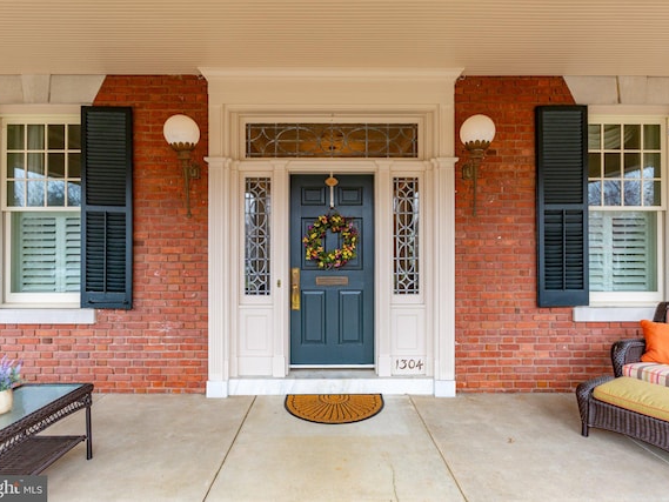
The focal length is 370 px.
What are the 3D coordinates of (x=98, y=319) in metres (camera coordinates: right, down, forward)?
(-2.35, 0.68, 3.76)

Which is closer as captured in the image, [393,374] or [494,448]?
[494,448]

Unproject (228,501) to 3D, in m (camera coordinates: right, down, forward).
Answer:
(-0.60, 1.42, 2.13)

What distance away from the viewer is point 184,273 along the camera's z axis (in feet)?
12.3

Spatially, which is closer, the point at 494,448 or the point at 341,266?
the point at 494,448

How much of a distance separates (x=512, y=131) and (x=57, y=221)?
475 cm

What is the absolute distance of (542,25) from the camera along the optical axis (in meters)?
2.95

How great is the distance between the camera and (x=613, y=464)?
2444 millimetres

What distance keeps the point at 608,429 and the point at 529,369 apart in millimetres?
1053

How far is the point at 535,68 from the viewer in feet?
11.8

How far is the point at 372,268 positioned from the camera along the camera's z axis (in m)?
3.93

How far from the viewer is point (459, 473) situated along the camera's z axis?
2372 millimetres

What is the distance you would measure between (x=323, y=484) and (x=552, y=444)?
172 cm

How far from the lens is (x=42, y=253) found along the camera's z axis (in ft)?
12.8

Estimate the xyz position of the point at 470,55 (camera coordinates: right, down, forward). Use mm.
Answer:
(1250, -1786, 3383)

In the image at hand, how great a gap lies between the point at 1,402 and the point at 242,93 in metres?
3.04

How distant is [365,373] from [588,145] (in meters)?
3.29

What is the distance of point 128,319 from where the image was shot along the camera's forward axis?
376cm

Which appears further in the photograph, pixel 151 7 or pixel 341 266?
pixel 341 266

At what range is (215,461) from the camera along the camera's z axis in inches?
100

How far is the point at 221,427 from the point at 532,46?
419 cm
